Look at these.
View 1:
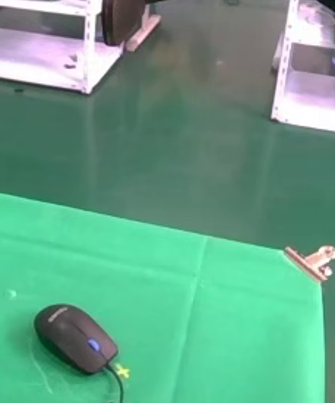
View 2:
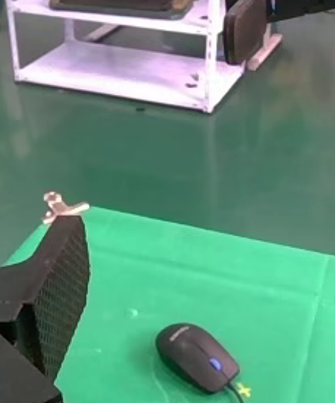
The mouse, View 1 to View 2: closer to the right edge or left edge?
right edge

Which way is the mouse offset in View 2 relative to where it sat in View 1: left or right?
right

